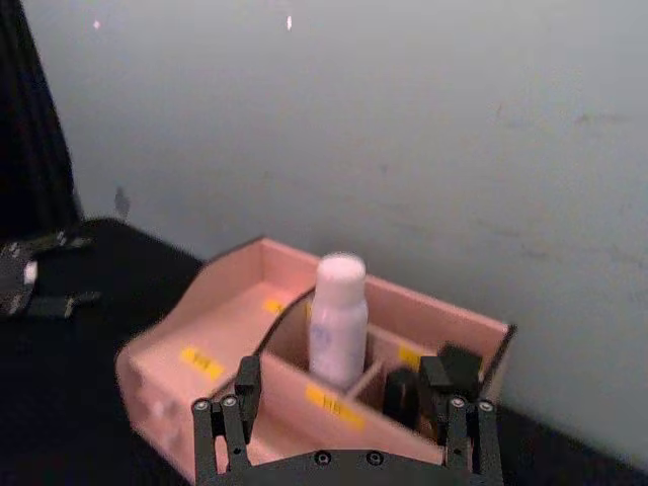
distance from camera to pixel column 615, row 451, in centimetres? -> 37.6 cm.
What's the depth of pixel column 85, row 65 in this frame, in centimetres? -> 73.0 cm.
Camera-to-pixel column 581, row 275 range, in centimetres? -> 34.1 cm.
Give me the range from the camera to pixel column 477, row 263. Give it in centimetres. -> 39.5 cm.
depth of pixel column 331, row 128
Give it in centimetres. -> 44.8 cm.
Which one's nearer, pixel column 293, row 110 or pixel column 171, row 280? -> Pixel column 293, row 110.
